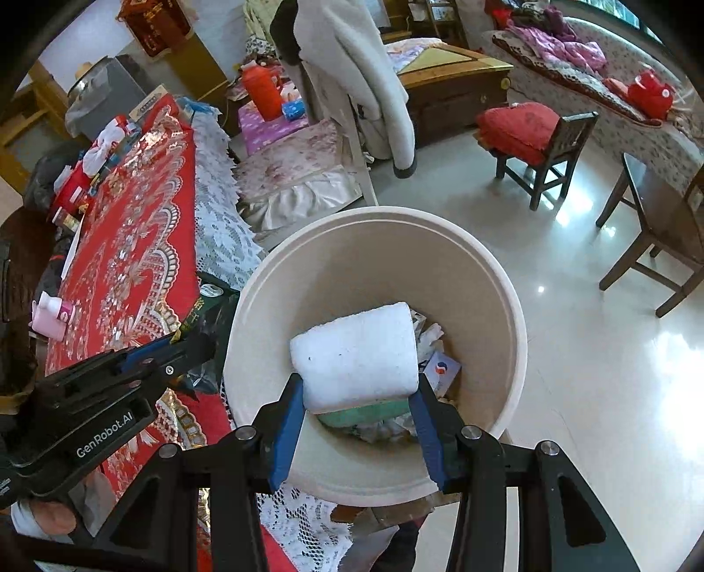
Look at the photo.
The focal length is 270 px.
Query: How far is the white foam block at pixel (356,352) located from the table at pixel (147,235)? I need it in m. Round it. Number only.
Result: 0.41
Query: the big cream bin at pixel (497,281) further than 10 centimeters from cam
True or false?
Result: true
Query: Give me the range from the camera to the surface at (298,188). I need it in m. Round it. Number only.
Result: 0.68
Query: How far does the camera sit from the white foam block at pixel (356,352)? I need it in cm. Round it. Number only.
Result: 11
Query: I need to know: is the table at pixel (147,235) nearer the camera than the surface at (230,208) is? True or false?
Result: true
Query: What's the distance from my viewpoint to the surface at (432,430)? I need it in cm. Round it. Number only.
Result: 8
